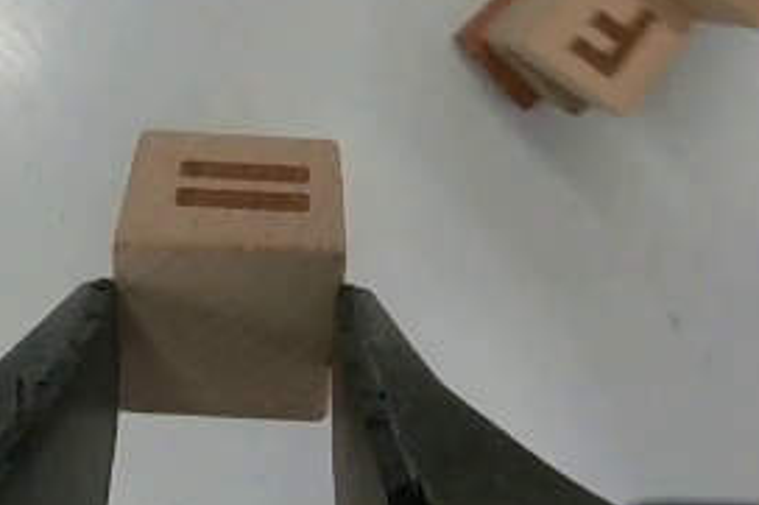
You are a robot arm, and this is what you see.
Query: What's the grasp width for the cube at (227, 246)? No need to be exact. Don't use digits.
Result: One inch.
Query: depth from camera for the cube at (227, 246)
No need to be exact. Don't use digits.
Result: Six inches.
